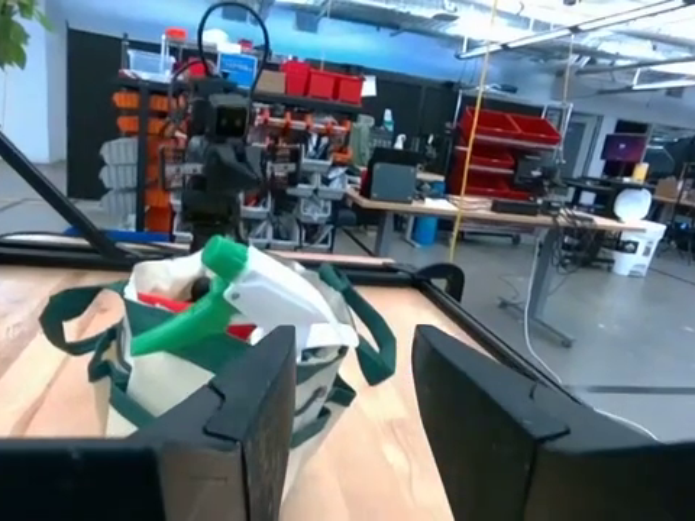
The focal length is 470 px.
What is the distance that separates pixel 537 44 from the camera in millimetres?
5139

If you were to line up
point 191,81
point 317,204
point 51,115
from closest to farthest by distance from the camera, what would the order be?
1. point 191,81
2. point 317,204
3. point 51,115

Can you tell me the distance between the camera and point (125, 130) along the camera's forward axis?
7.724ft

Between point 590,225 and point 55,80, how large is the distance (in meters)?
4.496

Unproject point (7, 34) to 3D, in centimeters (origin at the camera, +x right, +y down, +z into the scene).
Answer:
(-37.4, -25.1, 48.2)

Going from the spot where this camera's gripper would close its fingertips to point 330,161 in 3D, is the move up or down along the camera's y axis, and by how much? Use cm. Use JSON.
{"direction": "up", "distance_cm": 48.4}

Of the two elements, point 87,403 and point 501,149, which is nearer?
point 87,403

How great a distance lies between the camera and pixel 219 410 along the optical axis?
0.211 feet

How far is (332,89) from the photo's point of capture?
7.229 feet

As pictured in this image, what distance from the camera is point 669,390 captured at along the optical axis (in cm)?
254.7

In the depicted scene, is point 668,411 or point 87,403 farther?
point 668,411

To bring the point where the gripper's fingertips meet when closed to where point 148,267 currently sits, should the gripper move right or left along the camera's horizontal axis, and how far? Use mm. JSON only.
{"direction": "left", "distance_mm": 139}

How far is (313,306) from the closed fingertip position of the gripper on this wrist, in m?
0.099

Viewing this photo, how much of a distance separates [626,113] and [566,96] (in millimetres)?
736

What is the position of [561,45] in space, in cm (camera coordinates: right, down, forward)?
(226.4, -229.8, 521.7)

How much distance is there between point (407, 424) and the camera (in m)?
0.436

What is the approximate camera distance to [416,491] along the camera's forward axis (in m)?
0.353

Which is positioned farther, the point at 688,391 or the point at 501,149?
the point at 501,149

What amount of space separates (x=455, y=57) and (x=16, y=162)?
201.66 inches

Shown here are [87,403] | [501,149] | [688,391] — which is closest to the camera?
[87,403]

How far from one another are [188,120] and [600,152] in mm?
5644

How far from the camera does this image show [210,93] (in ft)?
1.952

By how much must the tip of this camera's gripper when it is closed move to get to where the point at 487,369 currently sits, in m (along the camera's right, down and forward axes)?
(0.023, 0.000, -0.027)

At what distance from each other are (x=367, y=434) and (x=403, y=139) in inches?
169.28

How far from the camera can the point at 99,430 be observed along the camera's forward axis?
1.157 feet

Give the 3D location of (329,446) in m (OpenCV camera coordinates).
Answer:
(-0.016, 0.153, 0.386)

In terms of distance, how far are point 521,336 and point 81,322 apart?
2714mm
